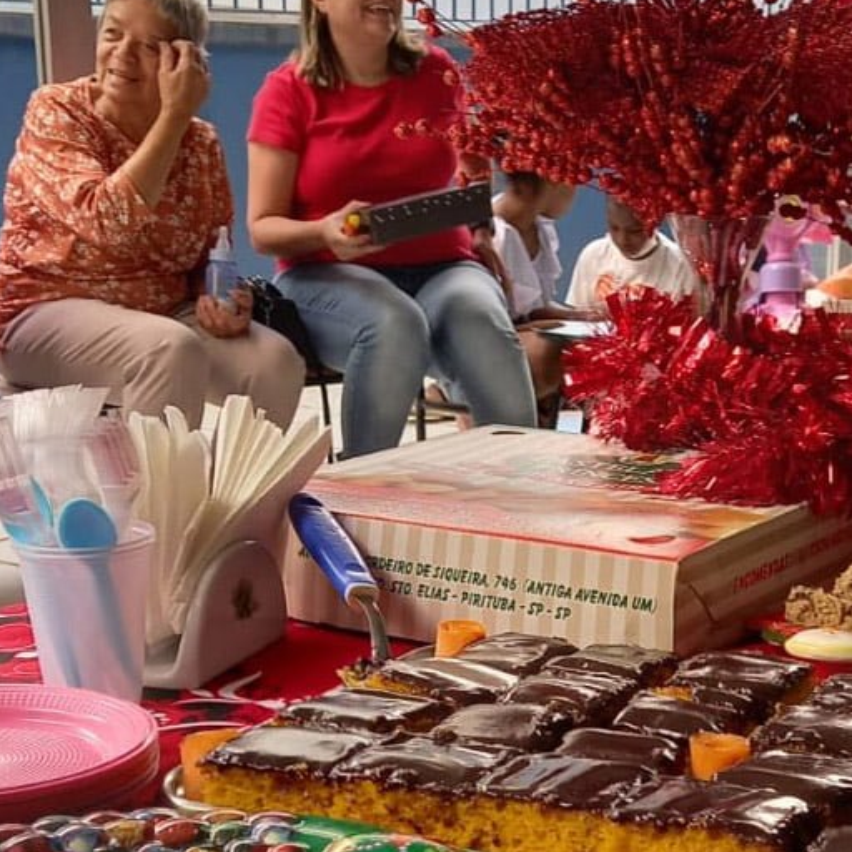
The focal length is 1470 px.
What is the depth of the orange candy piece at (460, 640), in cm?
102.3
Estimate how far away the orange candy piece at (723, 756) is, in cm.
77.3
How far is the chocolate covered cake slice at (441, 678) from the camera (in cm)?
89.3
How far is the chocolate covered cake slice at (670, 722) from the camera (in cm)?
81.8
